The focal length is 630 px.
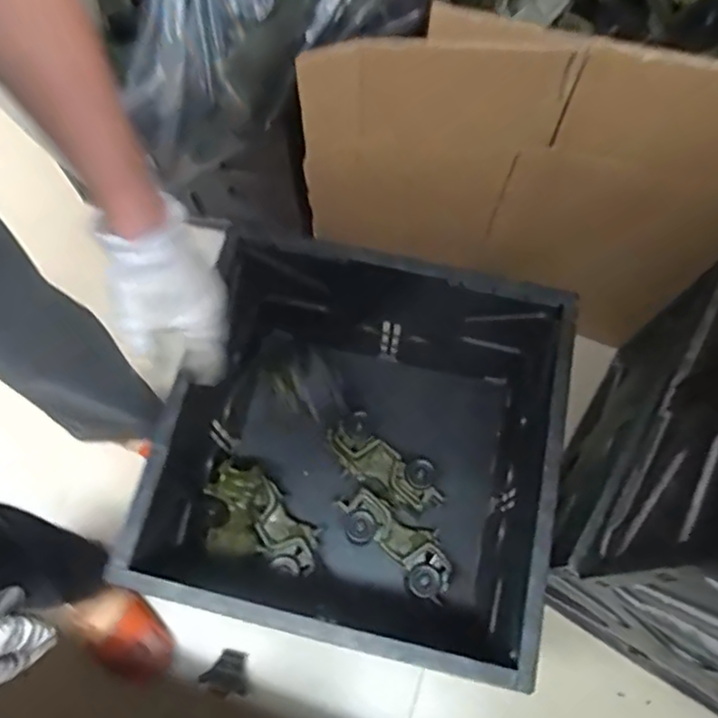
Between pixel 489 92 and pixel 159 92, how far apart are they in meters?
0.335

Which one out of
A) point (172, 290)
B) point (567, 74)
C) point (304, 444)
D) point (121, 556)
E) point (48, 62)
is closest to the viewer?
point (48, 62)

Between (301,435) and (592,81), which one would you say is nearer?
(592,81)

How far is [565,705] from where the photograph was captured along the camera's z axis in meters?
0.907

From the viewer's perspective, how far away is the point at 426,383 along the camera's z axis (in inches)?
41.12

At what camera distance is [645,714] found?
2.914 feet

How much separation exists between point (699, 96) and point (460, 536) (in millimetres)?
647

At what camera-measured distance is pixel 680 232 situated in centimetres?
69.9

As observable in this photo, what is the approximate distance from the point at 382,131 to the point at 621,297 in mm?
411

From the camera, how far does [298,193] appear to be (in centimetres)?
95.3

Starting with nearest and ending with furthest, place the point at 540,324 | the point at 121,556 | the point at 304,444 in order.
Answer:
the point at 121,556, the point at 540,324, the point at 304,444

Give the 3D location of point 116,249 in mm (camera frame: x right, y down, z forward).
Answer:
(-168, -76, 439)

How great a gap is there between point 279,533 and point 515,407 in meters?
0.386

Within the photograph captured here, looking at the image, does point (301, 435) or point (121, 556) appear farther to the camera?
point (301, 435)

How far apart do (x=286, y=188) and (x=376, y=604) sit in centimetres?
62.4

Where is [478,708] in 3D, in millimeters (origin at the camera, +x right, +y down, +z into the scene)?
(172, 505, 915)

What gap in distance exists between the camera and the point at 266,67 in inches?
26.46

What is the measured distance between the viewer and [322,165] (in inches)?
27.73

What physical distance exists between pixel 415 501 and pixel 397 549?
7.1cm

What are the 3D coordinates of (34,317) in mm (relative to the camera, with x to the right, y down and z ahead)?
(-304, -39, 594)

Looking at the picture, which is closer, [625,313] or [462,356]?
[625,313]

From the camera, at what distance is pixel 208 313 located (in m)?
0.482

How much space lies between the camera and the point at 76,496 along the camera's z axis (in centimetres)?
99.5
